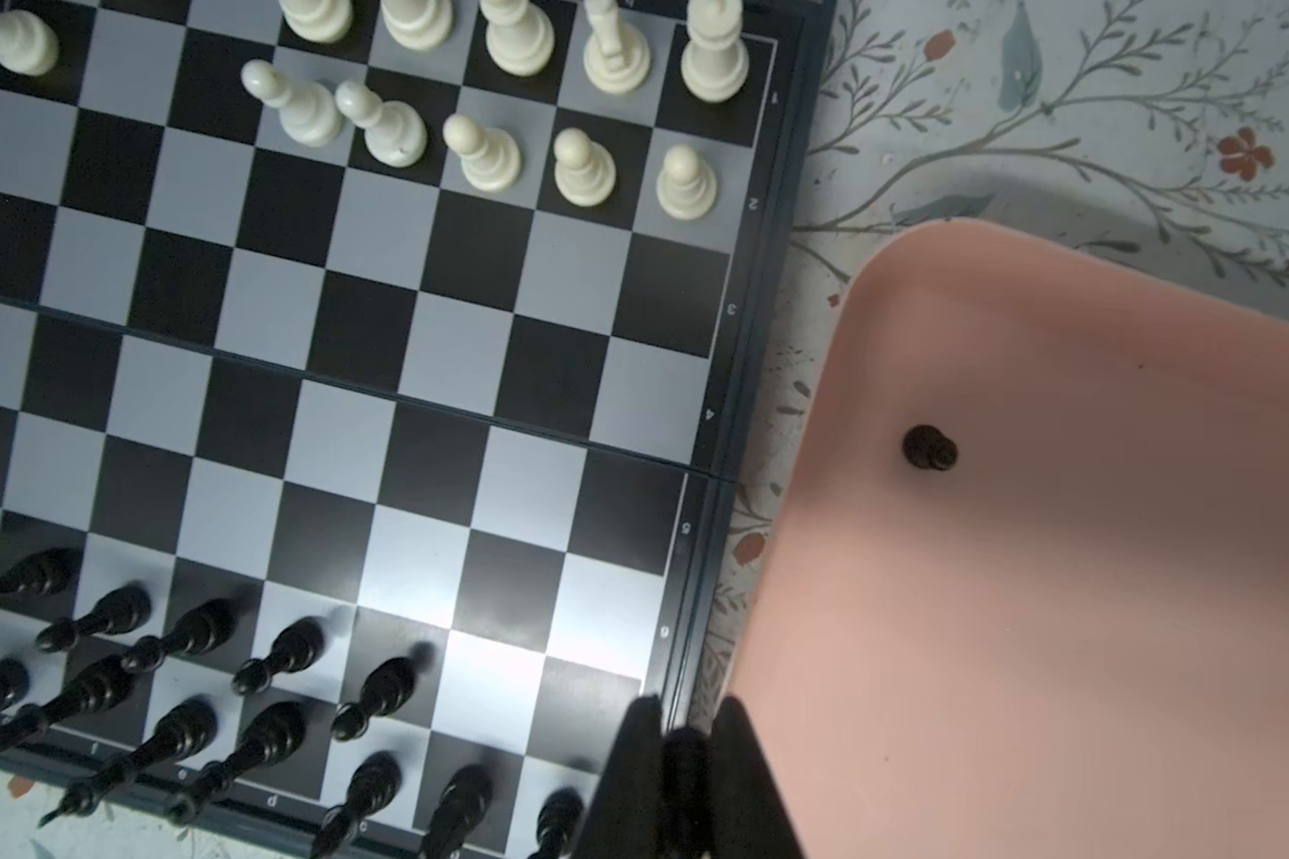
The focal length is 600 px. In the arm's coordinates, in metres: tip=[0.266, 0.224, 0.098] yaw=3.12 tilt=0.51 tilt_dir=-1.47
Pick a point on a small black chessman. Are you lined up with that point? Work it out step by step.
Small black chessman: pixel (685, 793)
Spot straight below the gripper: (682, 731)
Error right in the picture ≈ 0.001 m
Error up in the picture ≈ -0.003 m
Picture right, in the arm's axes = (cos(yaw), sin(yaw)) = (cos(3.12), sin(3.12)) = (-1.000, 0.022)
Picture up, in the arm's axes = (-sin(yaw), cos(yaw)) = (-0.022, -1.000)
Move = error right × picture right + error up × picture up = 0.001 × (-1.000, 0.022) + (-0.003) × (-0.022, -1.000) = (-0.001, 0.003) m
Goal = tip + move = (0.266, 0.224) + (-0.001, 0.003) = (0.265, 0.227) m
Length of the move = √((-0.001)² + 0.003²) = 0.003 m
Lined up (within 0.02 m)? 0.003 < 0.02, so yes
